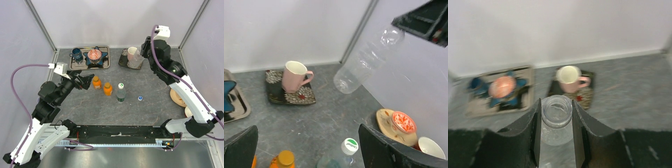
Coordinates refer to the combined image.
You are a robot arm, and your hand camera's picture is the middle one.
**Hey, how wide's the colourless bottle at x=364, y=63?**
The colourless bottle at x=364, y=63 is approximately 6.1 cm in width.

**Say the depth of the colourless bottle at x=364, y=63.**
The colourless bottle at x=364, y=63 appears at a camera distance of 37.9 cm.

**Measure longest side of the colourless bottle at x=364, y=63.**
Measured end to end, the colourless bottle at x=364, y=63 is approximately 17.9 cm.

